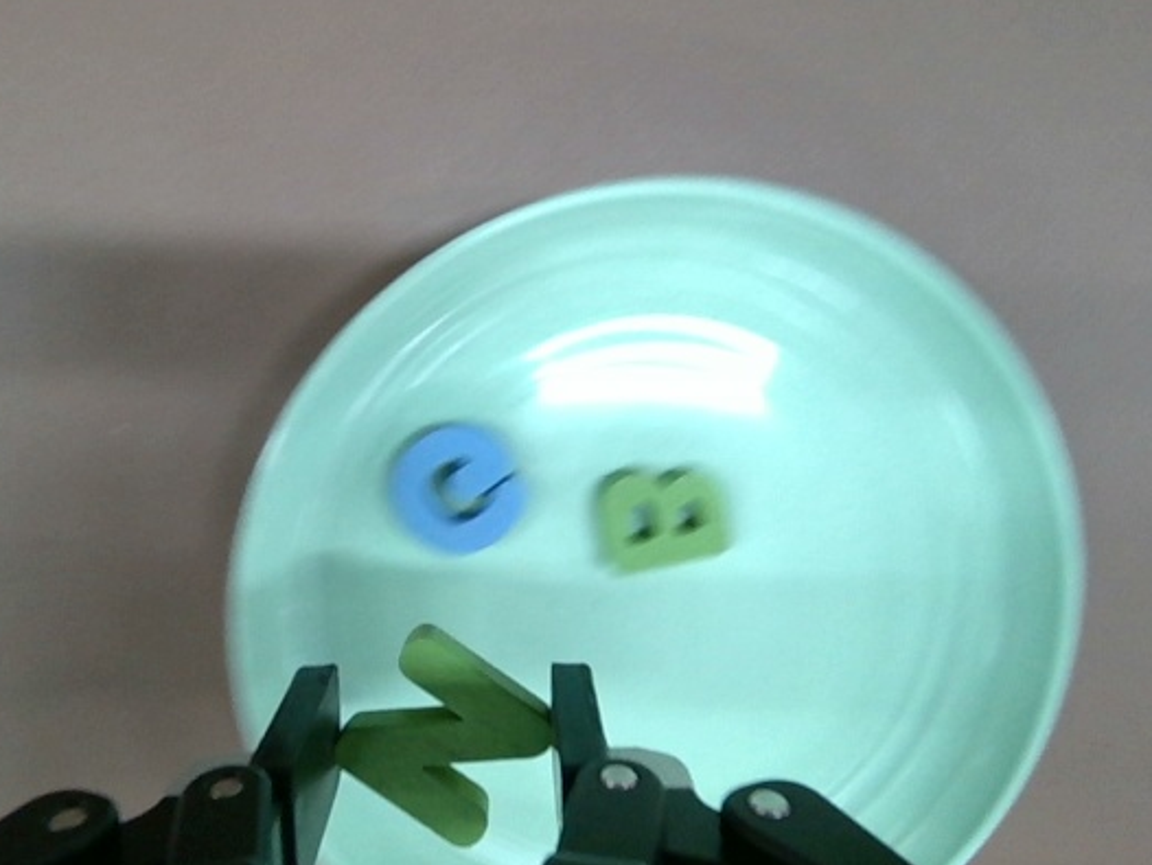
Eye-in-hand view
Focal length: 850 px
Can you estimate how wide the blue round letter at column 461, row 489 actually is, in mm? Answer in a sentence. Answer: The breadth of the blue round letter at column 461, row 489 is about 30 millimetres.
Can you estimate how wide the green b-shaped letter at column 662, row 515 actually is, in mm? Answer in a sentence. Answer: The breadth of the green b-shaped letter at column 662, row 515 is about 32 millimetres.
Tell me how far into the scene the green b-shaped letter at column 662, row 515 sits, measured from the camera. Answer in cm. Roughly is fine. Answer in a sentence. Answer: The z-distance from the camera to the green b-shaped letter at column 662, row 515 is 20 centimetres.
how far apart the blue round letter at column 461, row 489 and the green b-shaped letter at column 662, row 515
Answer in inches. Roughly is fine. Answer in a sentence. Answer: The estimated distance from the green b-shaped letter at column 662, row 515 to the blue round letter at column 461, row 489 is 2 inches.
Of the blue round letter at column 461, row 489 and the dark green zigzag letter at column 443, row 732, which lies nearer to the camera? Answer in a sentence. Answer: Comparing how far the blue round letter at column 461, row 489 and the dark green zigzag letter at column 443, row 732 are from the camera, the nearer is the dark green zigzag letter.
